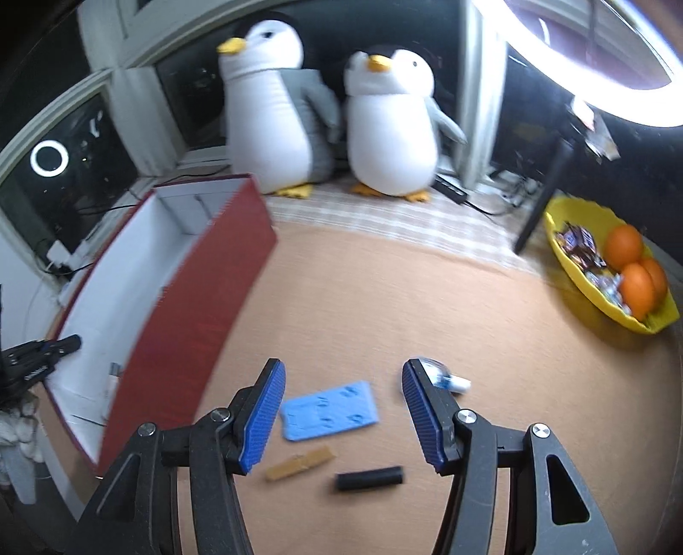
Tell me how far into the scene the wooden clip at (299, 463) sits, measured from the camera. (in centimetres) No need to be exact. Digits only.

18

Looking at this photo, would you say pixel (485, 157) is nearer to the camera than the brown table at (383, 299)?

no

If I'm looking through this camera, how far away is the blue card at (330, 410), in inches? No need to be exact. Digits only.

8

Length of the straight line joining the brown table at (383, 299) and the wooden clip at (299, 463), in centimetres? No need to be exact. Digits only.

17

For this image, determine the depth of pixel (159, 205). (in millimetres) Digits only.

301

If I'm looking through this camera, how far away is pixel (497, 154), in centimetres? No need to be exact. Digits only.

31

